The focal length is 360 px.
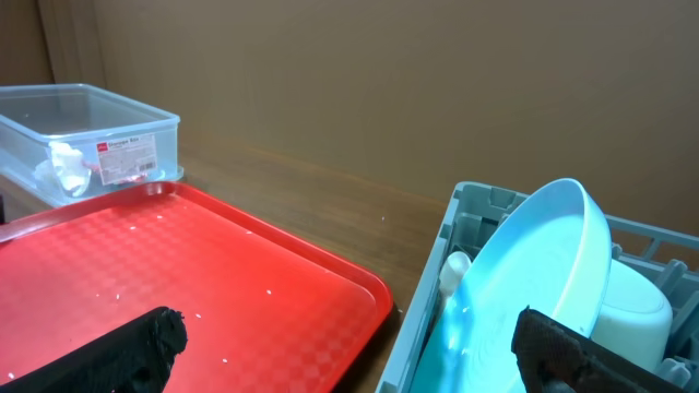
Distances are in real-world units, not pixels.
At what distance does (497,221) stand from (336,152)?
34.2 centimetres

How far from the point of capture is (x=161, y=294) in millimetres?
345

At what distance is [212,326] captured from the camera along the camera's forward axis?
1.039 ft

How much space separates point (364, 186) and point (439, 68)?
23.4cm

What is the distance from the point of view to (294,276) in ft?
1.287

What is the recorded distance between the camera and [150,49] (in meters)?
0.804

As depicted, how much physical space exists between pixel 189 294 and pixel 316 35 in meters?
0.479

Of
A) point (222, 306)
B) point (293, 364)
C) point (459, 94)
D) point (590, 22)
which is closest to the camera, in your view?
point (293, 364)

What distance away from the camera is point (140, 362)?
0.079 m

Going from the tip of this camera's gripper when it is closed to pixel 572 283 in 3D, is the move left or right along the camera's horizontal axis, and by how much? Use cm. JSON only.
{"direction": "right", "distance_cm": 8.8}

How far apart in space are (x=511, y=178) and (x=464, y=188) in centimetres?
18.4

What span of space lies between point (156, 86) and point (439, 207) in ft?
2.329

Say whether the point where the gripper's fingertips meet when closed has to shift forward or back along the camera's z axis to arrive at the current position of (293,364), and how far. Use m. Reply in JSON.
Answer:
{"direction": "forward", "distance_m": 0.199}

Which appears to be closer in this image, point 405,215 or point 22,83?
point 405,215

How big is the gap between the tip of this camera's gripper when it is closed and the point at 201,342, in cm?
25.7

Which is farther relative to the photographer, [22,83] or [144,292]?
[22,83]

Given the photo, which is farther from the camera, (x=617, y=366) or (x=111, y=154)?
(x=111, y=154)

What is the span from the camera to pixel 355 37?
1.949 feet

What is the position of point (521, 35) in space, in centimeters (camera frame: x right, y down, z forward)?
(24.5, -22.4, 49.2)

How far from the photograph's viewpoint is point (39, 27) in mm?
781

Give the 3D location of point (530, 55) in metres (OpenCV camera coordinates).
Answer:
(0.259, -0.198, 0.496)

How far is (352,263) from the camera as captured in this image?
40.6 centimetres

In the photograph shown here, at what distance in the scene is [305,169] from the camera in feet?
2.243

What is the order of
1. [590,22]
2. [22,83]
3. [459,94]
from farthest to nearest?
[22,83]
[459,94]
[590,22]

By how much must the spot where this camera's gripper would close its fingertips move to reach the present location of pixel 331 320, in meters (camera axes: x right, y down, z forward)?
(-0.014, 0.086, 0.248)

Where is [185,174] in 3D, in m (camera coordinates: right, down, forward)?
(-0.274, -0.036, 0.602)

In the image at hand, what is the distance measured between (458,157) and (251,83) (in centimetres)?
43.1
